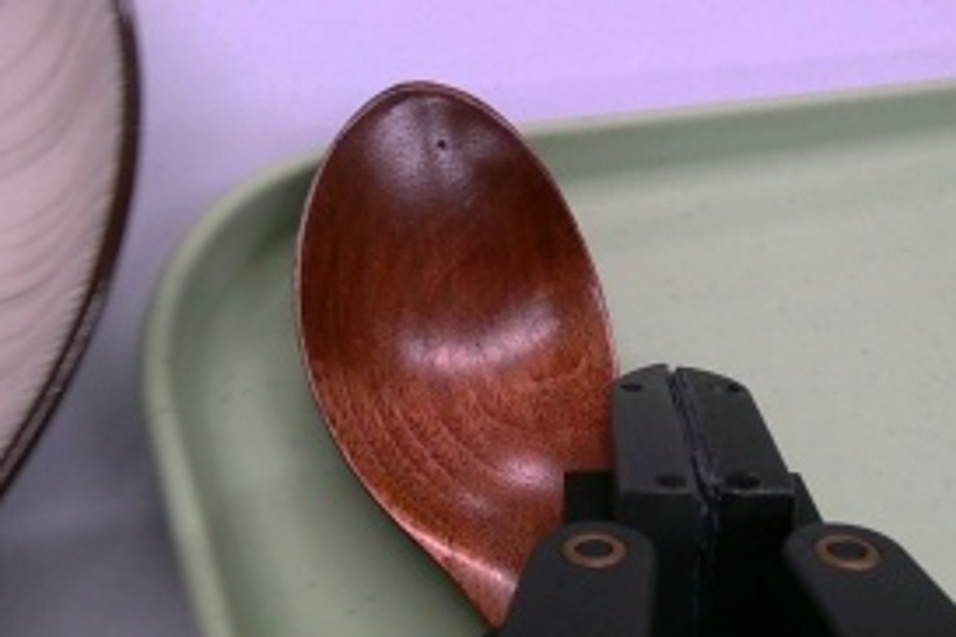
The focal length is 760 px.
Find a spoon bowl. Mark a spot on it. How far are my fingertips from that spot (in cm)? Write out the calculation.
Where the fingertips would meet: at (663, 433), depth ≈ 11.2 cm
Spoon bowl: at (449, 330), depth ≈ 9.6 cm
Forward = object depth − fingertip depth = 9.6 − 11.2 = -1.6 cm
Right of the fingertips ≈ -2.8 cm
Down from the fingertips ≈ -1.3 cm
Straight-line distance = √(forward² + right² + down²) = √((-1.6)² + (-2.8)² + (-1.3)²) = 3.5 cm
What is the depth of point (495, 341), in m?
0.098
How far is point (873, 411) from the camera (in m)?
0.136
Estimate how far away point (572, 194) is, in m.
0.132
